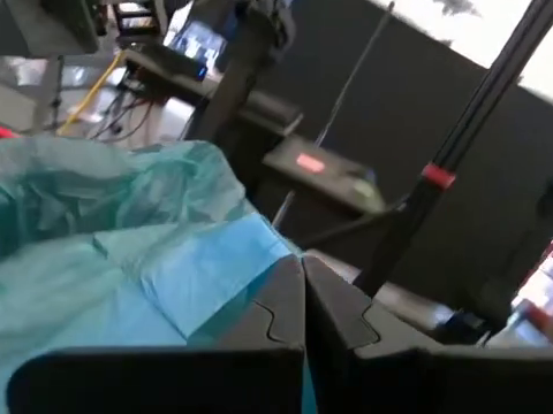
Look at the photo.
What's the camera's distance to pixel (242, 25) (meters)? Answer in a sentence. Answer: Measured from the camera, pixel (242, 25) is 0.611 m away.
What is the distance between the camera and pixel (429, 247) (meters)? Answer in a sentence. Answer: The distance between the lens and pixel (429, 247) is 3.045 m.
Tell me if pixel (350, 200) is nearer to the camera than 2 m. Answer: Yes.
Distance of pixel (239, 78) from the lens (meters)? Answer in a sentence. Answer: The range from the camera to pixel (239, 78) is 0.627 m.
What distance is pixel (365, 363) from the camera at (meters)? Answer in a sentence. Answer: The camera is separated from pixel (365, 363) by 0.055 m.
